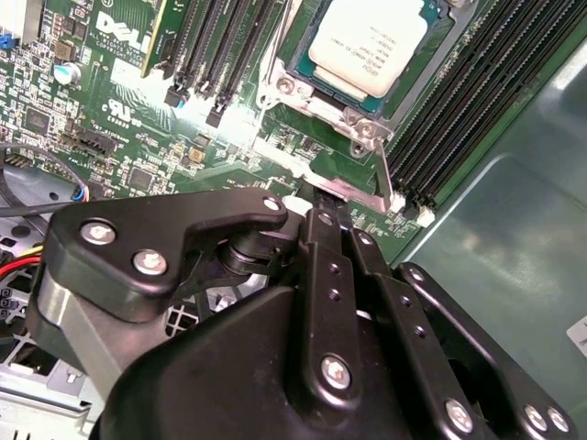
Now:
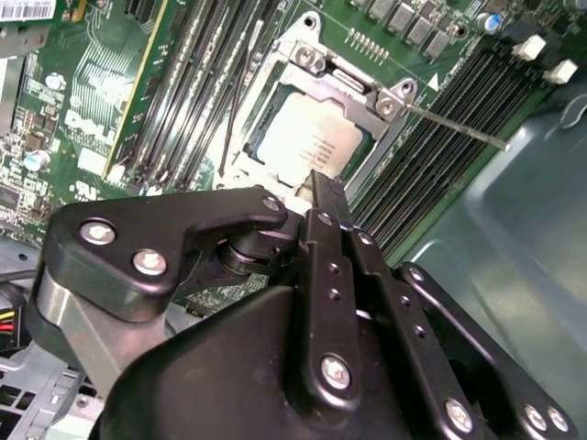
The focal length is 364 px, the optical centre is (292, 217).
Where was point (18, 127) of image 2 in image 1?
[46, 35]
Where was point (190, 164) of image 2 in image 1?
[233, 72]
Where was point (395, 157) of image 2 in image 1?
[460, 56]
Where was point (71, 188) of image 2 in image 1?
[104, 108]
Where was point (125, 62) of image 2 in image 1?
out of view
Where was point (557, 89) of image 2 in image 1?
out of view
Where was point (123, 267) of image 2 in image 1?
on the gripper
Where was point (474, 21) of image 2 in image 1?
out of view
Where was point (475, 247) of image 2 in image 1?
[558, 149]
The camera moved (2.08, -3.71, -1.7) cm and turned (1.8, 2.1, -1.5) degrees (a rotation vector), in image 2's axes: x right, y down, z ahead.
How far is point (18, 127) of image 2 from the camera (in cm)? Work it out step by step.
Match in image 1: (46, 35)
Lens distortion: small
Corrected for the turn = (46, 35) rotated by (-1.8, -2.1, 1.5) degrees = (35, 38)
Shift in y = 38 - 127 = -89 px
Pixels from centre = 38 - 217 = -179 px
Depth = (focal length * move down - pixels from centre * move ahead) / shift = (364 * (-3.71) - (-179) * (-1.7)) / (-89) = (-1350.44 - 304.3) / (-89) = -1654.74 / (-89) = 18.6 cm
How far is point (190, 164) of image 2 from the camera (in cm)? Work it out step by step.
Match in image 1: (233, 72)
Lens distortion: small
Corrected for the turn = (233, 72) rotated by (-1.8, -2.1, 1.5) degrees = (224, 83)
Shift in y = 83 - 164 = -81 px
Pixels from centre = 83 - 217 = -134 px
Depth = (focal length * move down - pixels from centre * move ahead) / shift = (364 * (-3.71) - (-134) * (-1.7)) / (-81) = (-1350.44 - 227.8) / (-81) = -1578.24 / (-81) = 19.5 cm
